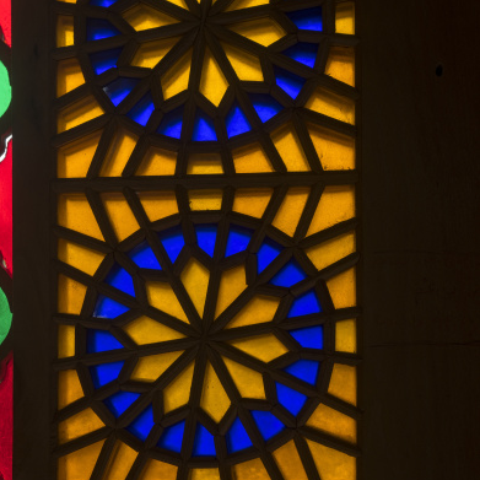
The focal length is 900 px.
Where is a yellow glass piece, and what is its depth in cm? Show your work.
Position in the image: (262, 348)
Endpoints: (230, 344), (286, 350)
Span in pixels = √((286 - 230)² + (350 - 344)²) = 56 px
Actual span ≈ 4.9 cm
Depth = focal length × actual span / span in pixels = 900 × 4.9 / 56 = 78.8 cm
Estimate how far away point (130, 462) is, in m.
0.777
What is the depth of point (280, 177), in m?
0.761
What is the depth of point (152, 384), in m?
0.765
